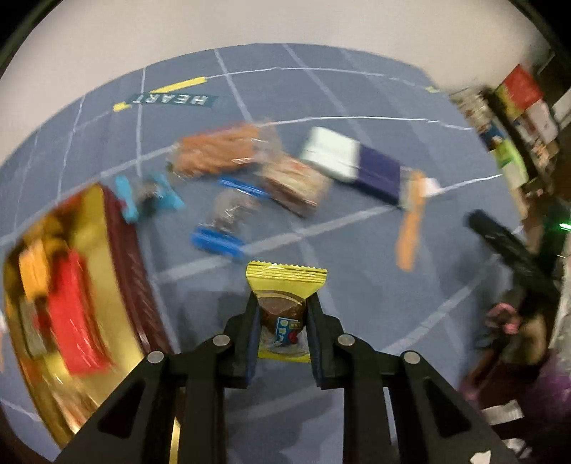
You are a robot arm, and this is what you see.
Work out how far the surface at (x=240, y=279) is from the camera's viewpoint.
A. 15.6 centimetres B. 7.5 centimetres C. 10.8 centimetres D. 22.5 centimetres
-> A
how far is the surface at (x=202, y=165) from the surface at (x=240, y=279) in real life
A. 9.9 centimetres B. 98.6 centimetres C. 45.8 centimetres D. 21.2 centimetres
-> A
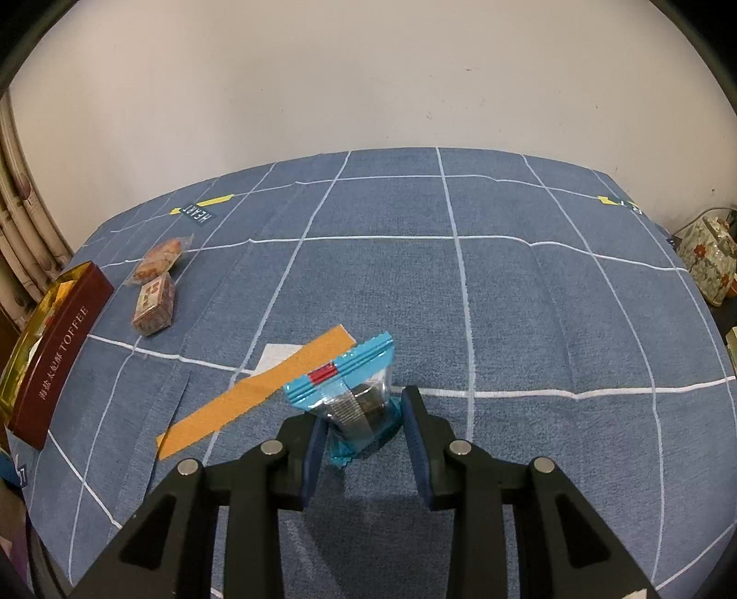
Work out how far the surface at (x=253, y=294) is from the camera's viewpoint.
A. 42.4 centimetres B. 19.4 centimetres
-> B
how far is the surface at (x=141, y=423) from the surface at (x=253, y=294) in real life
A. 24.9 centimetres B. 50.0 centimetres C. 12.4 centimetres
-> C
